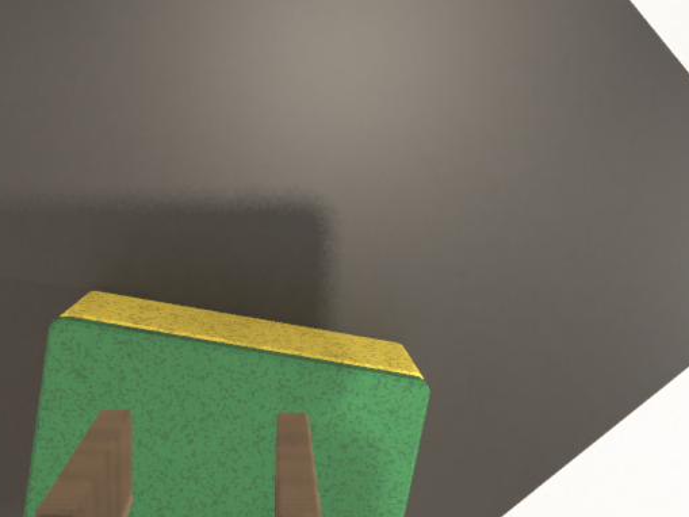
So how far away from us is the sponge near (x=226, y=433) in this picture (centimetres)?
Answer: Approximately 19.4 centimetres.
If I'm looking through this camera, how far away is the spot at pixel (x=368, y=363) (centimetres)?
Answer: Approximately 20.3 centimetres.
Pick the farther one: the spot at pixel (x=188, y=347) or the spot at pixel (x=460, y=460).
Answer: The spot at pixel (x=460, y=460).
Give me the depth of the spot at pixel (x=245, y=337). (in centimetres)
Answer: Approximately 20.5 centimetres.
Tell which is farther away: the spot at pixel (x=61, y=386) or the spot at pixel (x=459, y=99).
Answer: The spot at pixel (x=459, y=99).
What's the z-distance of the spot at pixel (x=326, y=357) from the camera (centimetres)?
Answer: Approximately 20.1 centimetres.
